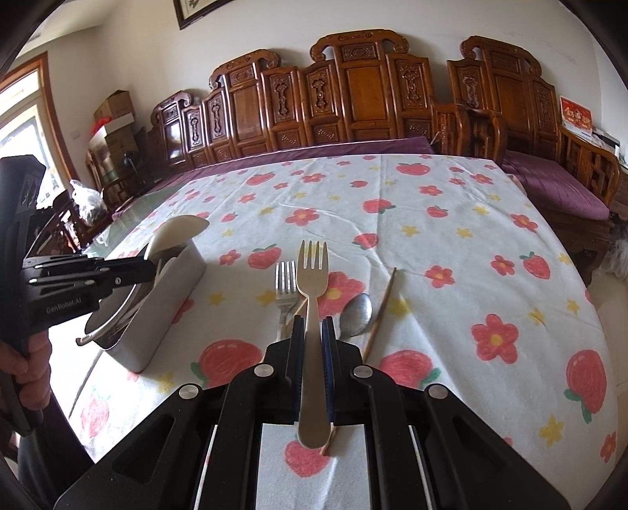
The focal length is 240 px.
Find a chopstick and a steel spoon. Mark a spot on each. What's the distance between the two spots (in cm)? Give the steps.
Chopstick: pixel (383, 306), depth ~ 23.3 cm
Steel spoon: pixel (357, 314), depth ~ 22.3 cm
Offset across the image ~ 2.9 cm
Depth offset = 23.3 - 22.3 = 1.0 cm
Total distance = sqrt(offset across the image**2 + depth offset**2) = sqrt(2.9**2 + 1.0**2) = 3.1 cm
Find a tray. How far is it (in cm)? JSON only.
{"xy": [169, 306], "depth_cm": 26.9}
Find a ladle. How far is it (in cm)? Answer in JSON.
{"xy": [181, 232], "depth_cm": 17.7}
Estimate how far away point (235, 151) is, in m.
1.36
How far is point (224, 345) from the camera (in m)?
0.24
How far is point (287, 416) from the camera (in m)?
0.07
